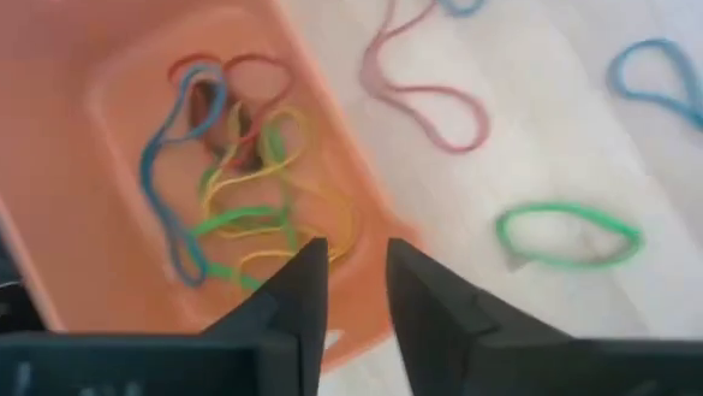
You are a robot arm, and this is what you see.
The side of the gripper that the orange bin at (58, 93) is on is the left.
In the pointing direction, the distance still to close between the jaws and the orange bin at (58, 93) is 11.9 cm.
